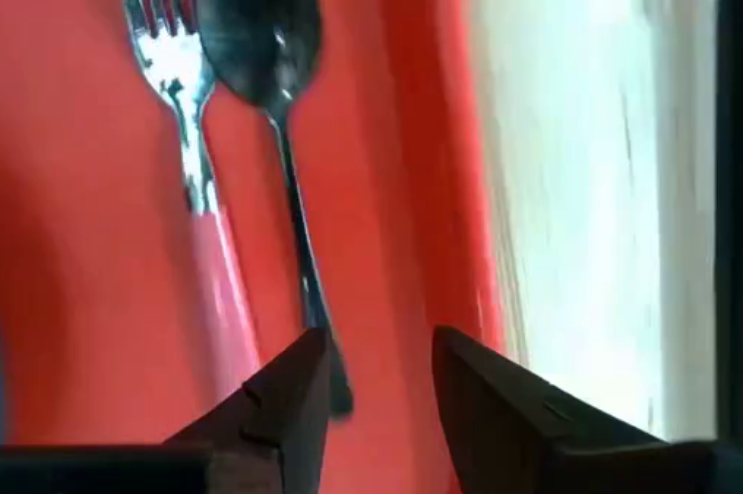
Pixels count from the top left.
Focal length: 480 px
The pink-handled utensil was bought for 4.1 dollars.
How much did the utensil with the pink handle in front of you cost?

4.1 dollars

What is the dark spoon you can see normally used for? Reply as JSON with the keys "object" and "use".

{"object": "dark spoon", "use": "scooping, stirring and eating food"}

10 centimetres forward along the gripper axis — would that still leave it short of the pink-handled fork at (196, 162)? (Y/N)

N

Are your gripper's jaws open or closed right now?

My gripper's jaws are open, with a gap between them.

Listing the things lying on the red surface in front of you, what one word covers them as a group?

Cutlery

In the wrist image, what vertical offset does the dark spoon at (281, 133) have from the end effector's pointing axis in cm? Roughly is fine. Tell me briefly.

4 centimetres up in the wrist view.

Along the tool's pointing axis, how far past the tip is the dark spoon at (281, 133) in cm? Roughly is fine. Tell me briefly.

7 centimetres in the pointing direction.

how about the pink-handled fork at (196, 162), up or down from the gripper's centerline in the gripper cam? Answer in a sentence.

Go up to aim at the pink-handled fork at (196, 162).

